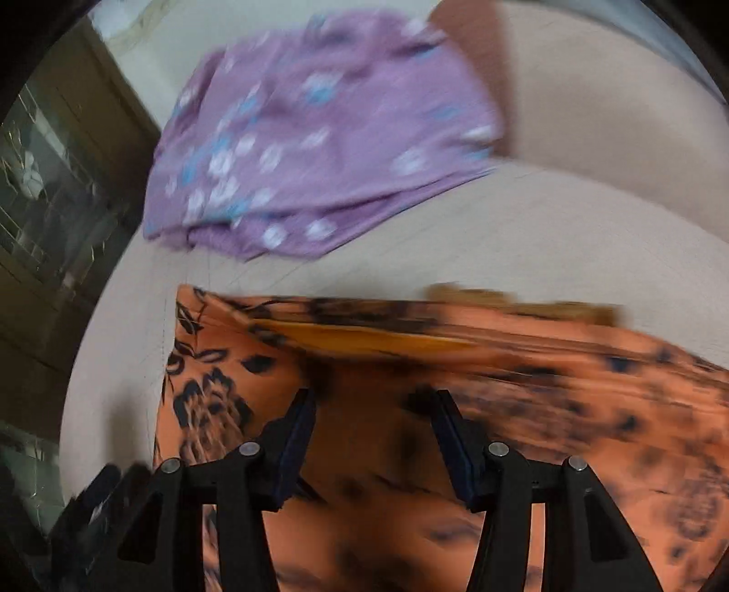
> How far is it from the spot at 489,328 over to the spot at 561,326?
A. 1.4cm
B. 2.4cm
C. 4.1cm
C.
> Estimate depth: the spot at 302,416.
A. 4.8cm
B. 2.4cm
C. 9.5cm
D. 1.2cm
C.
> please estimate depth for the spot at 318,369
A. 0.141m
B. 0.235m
A.
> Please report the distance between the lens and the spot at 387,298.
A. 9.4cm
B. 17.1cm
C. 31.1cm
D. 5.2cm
B.
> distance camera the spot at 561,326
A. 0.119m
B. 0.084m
A.
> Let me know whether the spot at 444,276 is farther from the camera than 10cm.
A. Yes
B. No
A.
